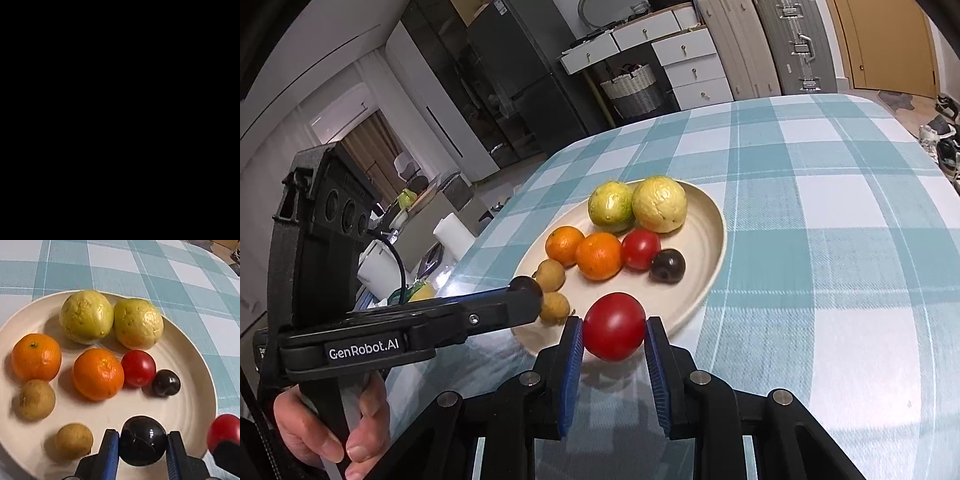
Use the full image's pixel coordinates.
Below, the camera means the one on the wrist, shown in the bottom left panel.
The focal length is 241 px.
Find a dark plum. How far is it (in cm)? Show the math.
Location: (142, 445)
Endpoints: (143, 415), (143, 466)
Apparent span = 466 - 415 = 51 px
Physical span: about 2.6 cm
Distance from the camera = focal length * physical span / apparent span = 241 * 2.6 / 51 = 12.3 cm
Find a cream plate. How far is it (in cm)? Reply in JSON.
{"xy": [188, 348], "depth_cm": 24.3}
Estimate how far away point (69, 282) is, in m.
0.272
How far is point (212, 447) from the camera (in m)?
0.144
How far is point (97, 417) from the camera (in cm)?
18.6
